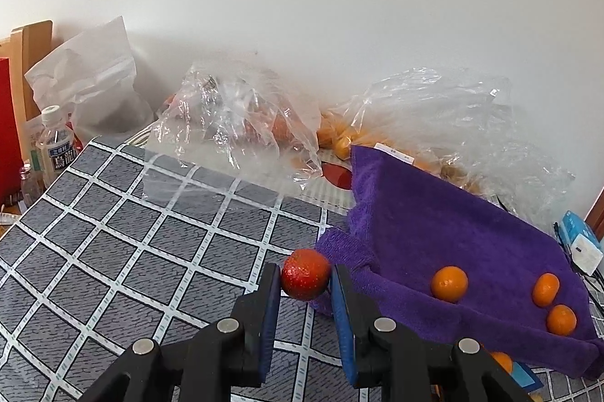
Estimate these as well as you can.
Input: Between the red fruit at (305, 273) and the purple towel at (413, 224), what's the distance?
Output: 21.4 centimetres.
Input: The red fruit at (305, 273) — how wide is it in reality?
Output: 2.0 centimetres.
Input: Could you check which is nearer to the camera, the purple towel at (413, 224) or the red fruit at (305, 273)?
Output: The red fruit.
